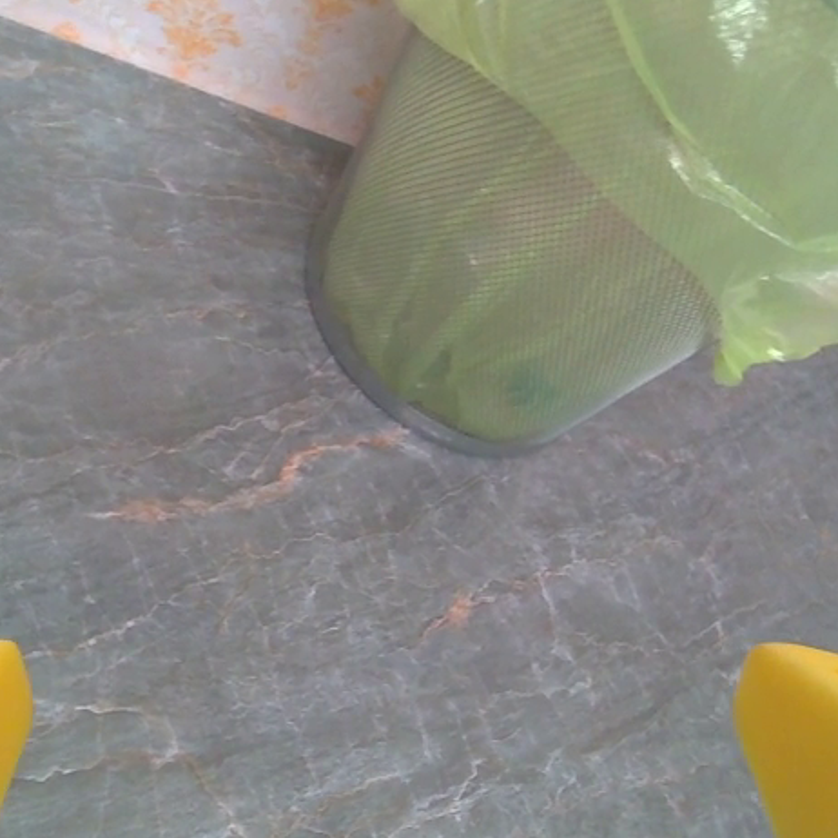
From the jaws, how far left or right is the light-green bag at x=653, y=138? A rough figure will do.
=> right: 4 in
